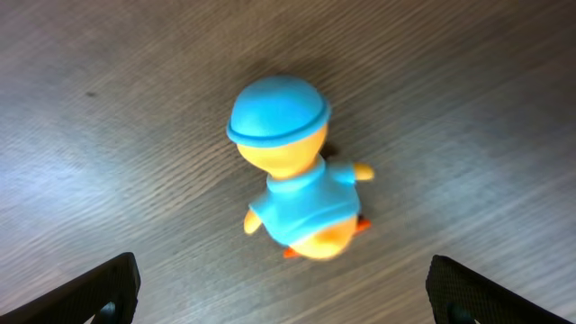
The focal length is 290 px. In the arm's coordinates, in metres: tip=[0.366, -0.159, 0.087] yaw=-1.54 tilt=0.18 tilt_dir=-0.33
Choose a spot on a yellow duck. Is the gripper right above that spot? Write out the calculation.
Yellow duck: pixel (307, 207)
Spot straight below the gripper: (278, 194)
Gap right in the image ≈ 0.015 m
Gap up in the image ≈ -0.004 m
Image right, in the arm's axes = (cos(yaw), sin(yaw)) = (cos(-1.54), sin(-1.54)) = (0.031, -1.000)
Image up, in the arm's axes = (-sin(yaw), cos(yaw)) = (1.000, 0.031)
Move = gap right × image right + gap up × image up = 0.015 × (0.031, -1.000) + (-0.004) × (1.000, 0.031) = (-0.004, -0.015) m
Target = tip + move = (0.366, -0.159) + (-0.004, -0.015) = (0.362, -0.174) m
Distance to move = √((-0.004)² + (-0.015)²) = 0.016 m
Lined up (within 0.02 m)? 0.016 < 0.02, so yes
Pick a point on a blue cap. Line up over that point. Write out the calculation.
Blue cap: pixel (281, 112)
Spot straight below the gripper: (278, 194)
Gap right in the image ≈ 0.001 m
Gap up in the image ≈ 0.045 m
Image right, in the arm's axes = (cos(yaw), sin(yaw)) = (cos(-1.54), sin(-1.54)) = (0.031, -1.000)
Image up, in the arm's axes = (-sin(yaw), cos(yaw)) = (1.000, 0.031)
Move = gap right × image right + gap up × image up = 0.001 × (0.031, -1.000) + 0.045 × (1.000, 0.031) = (0.045, 0.000) m
Target = tip + move = (0.366, -0.159) + (0.045, 0.000) = (0.411, -0.159) m
Distance to move = √(0.045² + 0.000²) = 0.045 m
Already lined up (within 0.02 m)? 0.045 ≥ 0.02, so no
